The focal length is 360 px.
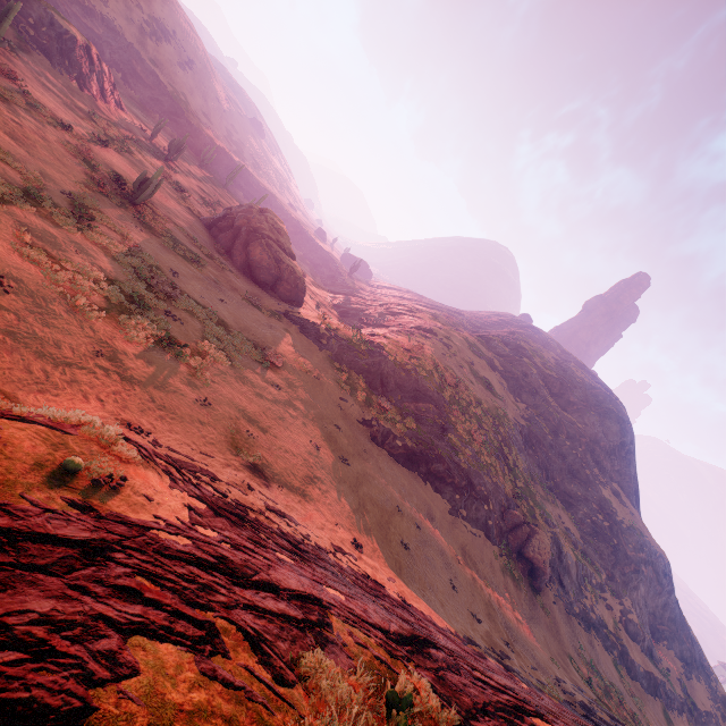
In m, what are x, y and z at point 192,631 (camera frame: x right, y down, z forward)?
(-1.43, 2.25, 3.05)

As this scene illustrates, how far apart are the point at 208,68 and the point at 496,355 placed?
80.7m

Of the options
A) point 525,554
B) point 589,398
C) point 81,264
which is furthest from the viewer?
point 589,398

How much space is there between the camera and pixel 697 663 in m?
43.8

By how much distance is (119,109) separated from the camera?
123 feet

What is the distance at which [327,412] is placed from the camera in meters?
21.6

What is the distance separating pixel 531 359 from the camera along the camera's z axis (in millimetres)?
58188

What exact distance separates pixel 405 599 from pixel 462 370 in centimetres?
3144

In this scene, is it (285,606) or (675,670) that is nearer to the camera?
(285,606)

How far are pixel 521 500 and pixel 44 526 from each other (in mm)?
34224

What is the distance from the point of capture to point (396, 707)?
12.5ft

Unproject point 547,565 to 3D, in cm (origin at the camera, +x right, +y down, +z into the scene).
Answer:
(1379, 1515, 2716)

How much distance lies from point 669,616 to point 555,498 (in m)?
22.0

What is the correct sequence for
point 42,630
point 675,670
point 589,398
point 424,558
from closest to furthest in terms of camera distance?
point 42,630 < point 424,558 < point 675,670 < point 589,398

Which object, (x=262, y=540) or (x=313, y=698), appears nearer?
(x=313, y=698)

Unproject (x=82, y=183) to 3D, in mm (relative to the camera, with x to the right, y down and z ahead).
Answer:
(-14599, -9349, 18875)

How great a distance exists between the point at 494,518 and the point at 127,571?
28.6m

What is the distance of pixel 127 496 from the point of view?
560 cm

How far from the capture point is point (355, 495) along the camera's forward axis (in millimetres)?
17266

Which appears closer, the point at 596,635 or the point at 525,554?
the point at 525,554

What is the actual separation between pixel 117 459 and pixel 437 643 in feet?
22.6

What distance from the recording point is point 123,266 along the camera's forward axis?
52.8 feet

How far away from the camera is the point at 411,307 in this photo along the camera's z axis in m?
59.7
